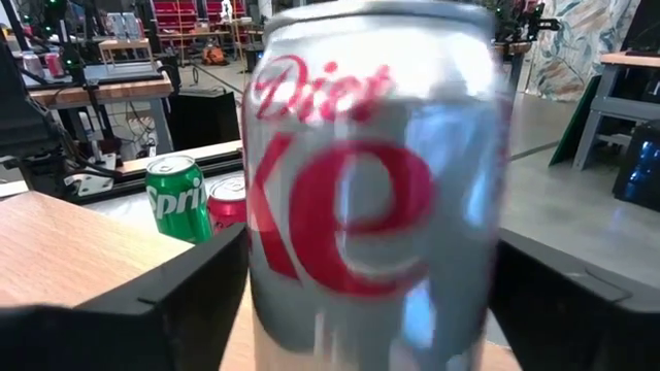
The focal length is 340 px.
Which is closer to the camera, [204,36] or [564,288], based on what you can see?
[564,288]

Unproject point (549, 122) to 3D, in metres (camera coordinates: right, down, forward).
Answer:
(2.529, -0.717, 3.814)

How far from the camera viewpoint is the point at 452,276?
75mm

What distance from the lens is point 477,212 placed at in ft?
0.242

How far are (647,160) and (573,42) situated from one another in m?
2.322

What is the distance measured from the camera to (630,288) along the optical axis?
0.063 metres

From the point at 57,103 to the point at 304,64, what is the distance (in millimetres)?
2085

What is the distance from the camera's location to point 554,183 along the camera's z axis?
2.555 m

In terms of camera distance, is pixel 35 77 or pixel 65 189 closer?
pixel 65 189

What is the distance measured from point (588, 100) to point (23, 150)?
10.748ft

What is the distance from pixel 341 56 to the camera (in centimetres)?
7.0

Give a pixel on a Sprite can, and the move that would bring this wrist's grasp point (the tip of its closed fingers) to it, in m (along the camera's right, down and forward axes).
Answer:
(177, 196), offset (-0.186, -0.005, 0.277)

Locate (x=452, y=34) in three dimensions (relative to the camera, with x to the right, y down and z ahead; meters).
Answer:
(0.026, -0.032, 0.072)

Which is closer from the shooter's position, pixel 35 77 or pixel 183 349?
pixel 183 349

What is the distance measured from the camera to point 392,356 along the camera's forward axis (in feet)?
0.250

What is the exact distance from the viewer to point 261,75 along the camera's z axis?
0.075 metres

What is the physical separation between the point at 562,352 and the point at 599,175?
10.916 feet

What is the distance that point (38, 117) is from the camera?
500mm
